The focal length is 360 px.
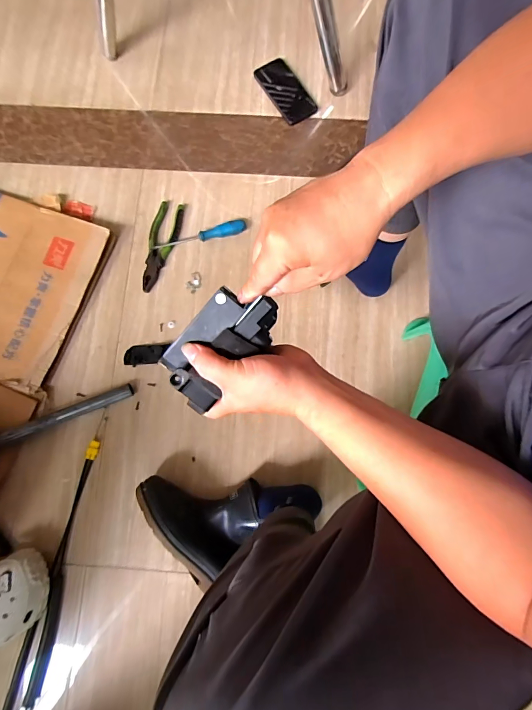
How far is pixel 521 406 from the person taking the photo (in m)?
0.312

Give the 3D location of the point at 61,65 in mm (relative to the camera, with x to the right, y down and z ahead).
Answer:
(-475, -673, 845)

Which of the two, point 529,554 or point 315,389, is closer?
point 529,554

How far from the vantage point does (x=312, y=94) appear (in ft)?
2.796

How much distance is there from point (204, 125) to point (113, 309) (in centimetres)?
47.1

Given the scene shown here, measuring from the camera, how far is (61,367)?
717 mm

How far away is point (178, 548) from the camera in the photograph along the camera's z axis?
578 millimetres

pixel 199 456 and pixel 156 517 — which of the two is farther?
pixel 199 456

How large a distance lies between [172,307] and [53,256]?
259mm

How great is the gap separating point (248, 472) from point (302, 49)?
97.3cm

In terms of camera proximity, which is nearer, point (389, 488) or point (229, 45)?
point (389, 488)

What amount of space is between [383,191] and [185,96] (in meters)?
0.798

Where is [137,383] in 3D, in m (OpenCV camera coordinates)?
(-0.253, 0.055, 0.715)

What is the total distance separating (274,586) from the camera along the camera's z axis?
270 millimetres

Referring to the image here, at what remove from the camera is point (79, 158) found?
2.629 ft

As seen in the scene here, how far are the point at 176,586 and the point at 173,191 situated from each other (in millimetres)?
780

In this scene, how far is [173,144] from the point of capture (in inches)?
32.08

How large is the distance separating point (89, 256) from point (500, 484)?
76.3 cm

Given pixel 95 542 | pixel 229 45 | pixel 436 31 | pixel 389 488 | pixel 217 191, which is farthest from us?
pixel 229 45

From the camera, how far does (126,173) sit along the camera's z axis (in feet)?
2.614

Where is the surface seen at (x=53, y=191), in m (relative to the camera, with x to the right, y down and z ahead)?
(-0.464, -0.357, 0.795)

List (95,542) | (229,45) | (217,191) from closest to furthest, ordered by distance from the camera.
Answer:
(95,542) < (217,191) < (229,45)

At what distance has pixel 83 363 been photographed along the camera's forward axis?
0.728 meters
